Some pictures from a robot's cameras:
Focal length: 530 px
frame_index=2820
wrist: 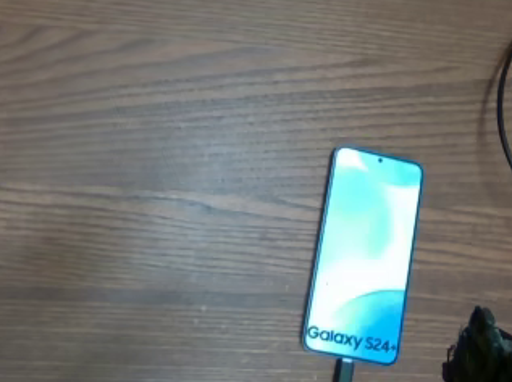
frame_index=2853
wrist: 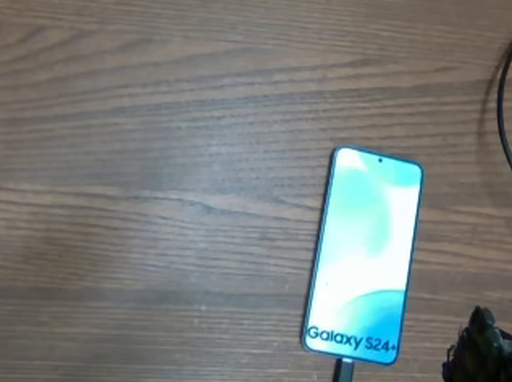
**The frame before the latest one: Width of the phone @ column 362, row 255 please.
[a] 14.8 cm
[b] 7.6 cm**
b

